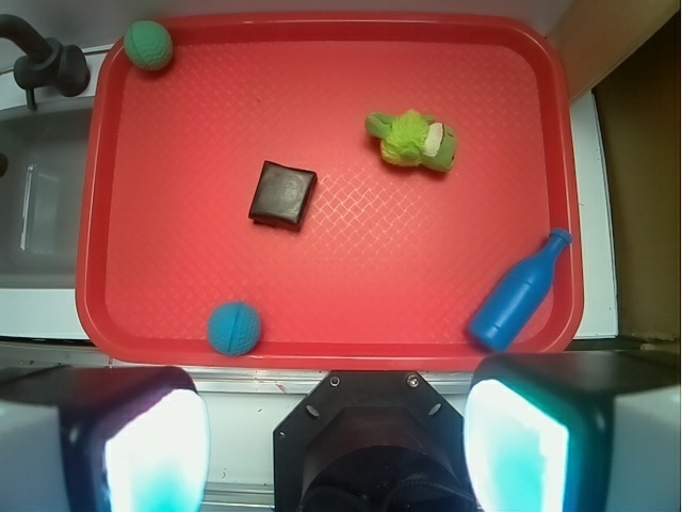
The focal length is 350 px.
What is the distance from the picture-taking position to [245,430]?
0.316 m

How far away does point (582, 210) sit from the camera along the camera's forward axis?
1.100ft

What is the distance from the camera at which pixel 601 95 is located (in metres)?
0.338

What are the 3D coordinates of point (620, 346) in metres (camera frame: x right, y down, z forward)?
(0.294, 0.084, 0.324)

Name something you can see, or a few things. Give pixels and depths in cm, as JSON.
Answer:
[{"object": "orange-red plastic tray", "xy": [321, 27], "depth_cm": 33.3}]

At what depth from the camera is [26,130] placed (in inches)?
13.98

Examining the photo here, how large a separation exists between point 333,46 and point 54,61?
0.905ft

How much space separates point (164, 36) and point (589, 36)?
15.60 inches

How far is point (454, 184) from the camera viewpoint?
33.0 cm

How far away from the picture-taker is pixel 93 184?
318mm

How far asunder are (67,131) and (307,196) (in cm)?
27.3

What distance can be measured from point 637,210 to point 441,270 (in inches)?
7.60

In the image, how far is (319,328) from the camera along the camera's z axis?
317 millimetres

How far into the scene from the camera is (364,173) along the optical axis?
332mm

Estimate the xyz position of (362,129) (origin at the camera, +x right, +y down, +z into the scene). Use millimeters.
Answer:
(37, -126, 336)
